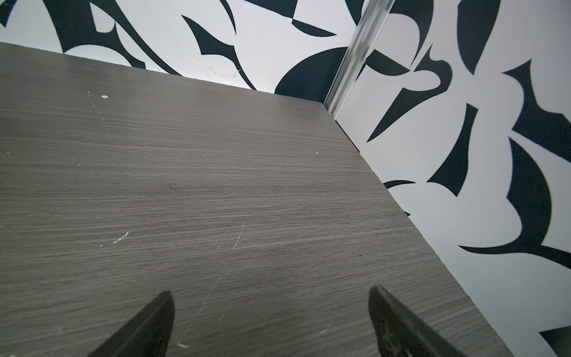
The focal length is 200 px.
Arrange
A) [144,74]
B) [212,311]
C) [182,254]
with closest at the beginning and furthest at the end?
[212,311], [182,254], [144,74]

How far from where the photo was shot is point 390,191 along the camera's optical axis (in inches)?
14.61

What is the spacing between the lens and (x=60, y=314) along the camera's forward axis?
0.119 metres

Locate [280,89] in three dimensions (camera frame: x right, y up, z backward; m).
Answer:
(0.005, 0.189, -0.463)

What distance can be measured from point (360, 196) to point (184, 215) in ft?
0.731

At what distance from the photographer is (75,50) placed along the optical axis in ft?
1.099

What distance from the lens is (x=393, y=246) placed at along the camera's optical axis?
0.772ft

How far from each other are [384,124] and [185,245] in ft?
1.265

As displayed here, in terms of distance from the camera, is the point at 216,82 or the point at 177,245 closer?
the point at 177,245

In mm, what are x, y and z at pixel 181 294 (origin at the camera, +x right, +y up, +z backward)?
(-69, -78, -142)

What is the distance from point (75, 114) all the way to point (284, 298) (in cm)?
30.1

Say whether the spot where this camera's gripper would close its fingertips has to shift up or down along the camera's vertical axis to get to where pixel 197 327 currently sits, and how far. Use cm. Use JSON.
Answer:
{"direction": "down", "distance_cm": 4.2}

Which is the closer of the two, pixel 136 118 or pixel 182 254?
pixel 182 254

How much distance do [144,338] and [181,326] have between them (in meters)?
0.071

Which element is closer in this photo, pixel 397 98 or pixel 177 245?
pixel 177 245

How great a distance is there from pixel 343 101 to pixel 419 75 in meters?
0.176

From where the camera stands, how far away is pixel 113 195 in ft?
0.583

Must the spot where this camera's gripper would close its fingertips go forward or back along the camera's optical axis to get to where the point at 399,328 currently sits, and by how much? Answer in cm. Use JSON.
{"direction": "back", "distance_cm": 2.3}

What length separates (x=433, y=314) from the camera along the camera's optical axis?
0.627 feet

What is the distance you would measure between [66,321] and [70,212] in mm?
79

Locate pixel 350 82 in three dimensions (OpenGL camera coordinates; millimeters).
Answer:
(164, 203, -457)

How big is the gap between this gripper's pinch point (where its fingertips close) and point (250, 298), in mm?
71

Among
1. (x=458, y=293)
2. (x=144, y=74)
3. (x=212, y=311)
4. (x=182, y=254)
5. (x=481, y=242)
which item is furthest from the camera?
(x=144, y=74)

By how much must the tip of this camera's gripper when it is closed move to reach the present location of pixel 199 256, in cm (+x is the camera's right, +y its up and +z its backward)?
(-6.3, -1.0, -6.8)

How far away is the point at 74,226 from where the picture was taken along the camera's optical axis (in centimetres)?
15.3

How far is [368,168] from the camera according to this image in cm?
33.5

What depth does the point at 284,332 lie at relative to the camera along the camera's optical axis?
144 mm
